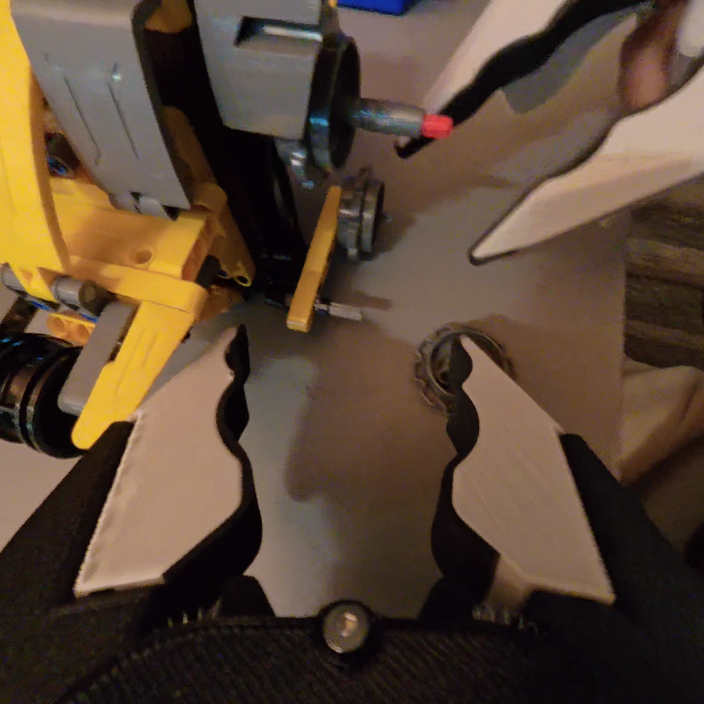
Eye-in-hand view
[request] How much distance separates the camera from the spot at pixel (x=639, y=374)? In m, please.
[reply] 0.310
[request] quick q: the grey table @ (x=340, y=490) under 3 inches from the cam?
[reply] No
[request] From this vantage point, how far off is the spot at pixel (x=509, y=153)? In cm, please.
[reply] 22.0
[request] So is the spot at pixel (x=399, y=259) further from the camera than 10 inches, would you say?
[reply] No
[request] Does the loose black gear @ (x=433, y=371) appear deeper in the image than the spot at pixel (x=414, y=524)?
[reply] Yes
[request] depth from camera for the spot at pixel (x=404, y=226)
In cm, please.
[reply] 20.2
